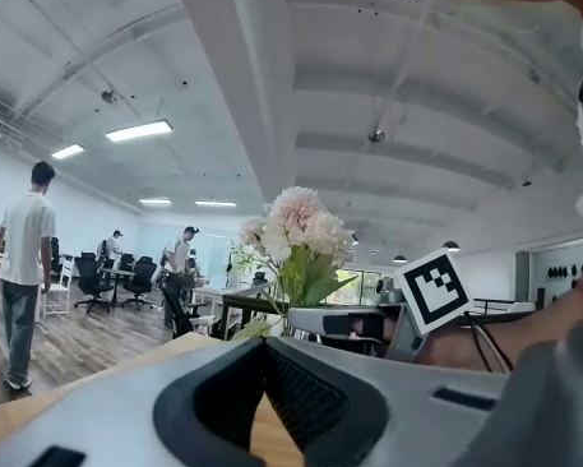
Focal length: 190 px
Where in the image can you see the flowers? Answer: (295, 235)
